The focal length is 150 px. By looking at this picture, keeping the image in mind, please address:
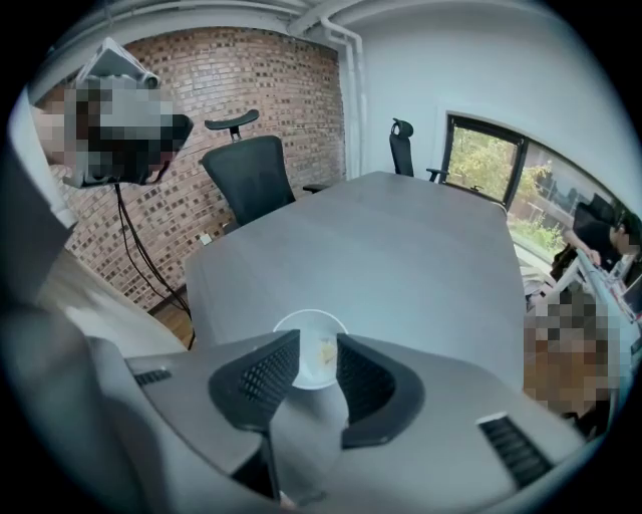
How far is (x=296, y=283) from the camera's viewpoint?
265mm

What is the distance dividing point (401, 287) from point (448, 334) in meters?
0.102

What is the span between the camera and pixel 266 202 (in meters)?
0.854

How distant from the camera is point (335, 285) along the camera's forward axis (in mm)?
252

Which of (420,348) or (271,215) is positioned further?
(271,215)

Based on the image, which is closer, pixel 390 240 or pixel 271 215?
pixel 390 240

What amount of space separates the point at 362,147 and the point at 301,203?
1475 millimetres

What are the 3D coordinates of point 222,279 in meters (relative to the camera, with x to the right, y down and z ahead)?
(-0.215, 0.057, 0.292)

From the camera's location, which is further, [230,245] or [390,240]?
[230,245]

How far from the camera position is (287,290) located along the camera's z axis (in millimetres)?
254

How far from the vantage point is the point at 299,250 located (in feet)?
1.117

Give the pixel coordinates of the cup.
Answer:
[308,324]

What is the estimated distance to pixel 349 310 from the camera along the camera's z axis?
0.695 ft

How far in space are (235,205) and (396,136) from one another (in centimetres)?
125.5

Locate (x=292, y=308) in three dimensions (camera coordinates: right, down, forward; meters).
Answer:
(-0.045, 0.086, 0.225)

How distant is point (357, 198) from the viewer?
0.555 meters

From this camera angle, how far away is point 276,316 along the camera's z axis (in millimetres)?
215

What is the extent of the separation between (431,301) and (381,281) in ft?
0.292
